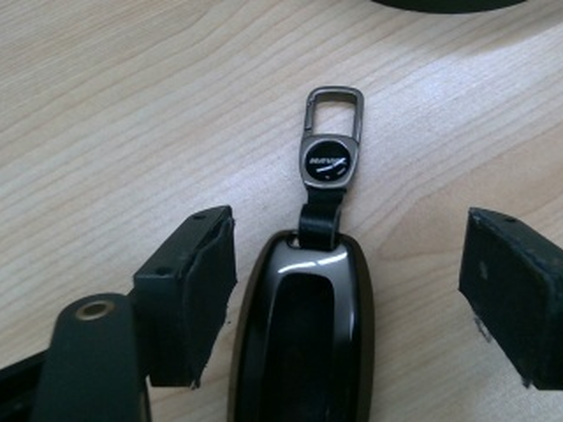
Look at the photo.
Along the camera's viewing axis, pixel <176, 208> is fourteen centimetres out.
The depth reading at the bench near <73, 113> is seventeen centimetres.
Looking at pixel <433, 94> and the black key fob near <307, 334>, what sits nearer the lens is the black key fob near <307, 334>.
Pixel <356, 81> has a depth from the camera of fifteen centimetres.
